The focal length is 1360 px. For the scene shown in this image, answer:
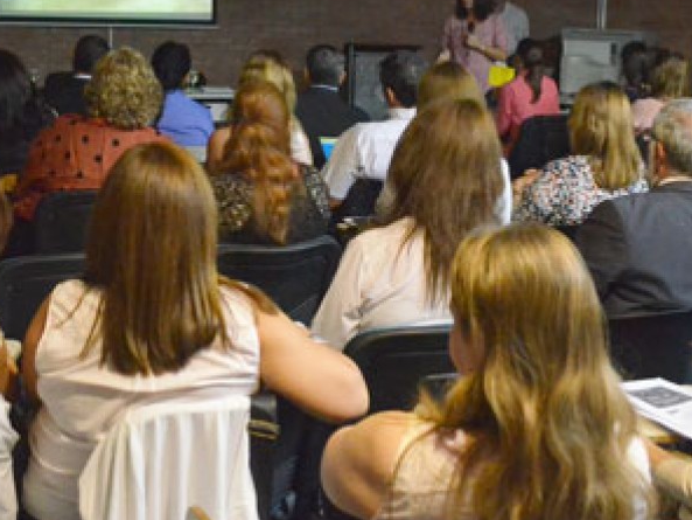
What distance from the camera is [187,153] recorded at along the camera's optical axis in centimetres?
256

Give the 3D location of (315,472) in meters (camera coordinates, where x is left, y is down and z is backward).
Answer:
(0.07, 0.49, -3.20)

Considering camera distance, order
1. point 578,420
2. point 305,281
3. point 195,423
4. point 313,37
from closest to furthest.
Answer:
point 578,420, point 195,423, point 305,281, point 313,37

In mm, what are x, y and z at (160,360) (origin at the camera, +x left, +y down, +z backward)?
(329, 177, -2441)

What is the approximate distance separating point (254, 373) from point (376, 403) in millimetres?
556

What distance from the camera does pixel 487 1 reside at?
904 cm

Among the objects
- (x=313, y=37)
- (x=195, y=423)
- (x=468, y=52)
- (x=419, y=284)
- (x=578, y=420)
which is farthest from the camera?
(x=313, y=37)

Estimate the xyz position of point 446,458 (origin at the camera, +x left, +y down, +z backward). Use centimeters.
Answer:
(-14, 27, -185)

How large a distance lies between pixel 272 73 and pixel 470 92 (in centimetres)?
110

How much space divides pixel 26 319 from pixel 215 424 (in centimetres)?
145

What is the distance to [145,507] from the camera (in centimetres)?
234

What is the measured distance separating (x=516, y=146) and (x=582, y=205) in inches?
105

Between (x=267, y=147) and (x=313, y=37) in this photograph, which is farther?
(x=313, y=37)

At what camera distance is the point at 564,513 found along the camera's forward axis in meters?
1.77

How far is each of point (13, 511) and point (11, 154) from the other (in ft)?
9.00

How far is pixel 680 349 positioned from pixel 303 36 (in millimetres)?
8911

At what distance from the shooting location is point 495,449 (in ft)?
6.03

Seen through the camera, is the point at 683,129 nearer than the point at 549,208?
Yes

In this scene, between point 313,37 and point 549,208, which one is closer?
point 549,208

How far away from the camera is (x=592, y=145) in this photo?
4496mm

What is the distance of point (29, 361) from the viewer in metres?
2.61

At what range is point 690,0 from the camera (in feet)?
38.9

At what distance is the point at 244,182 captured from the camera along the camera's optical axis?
3.94 metres
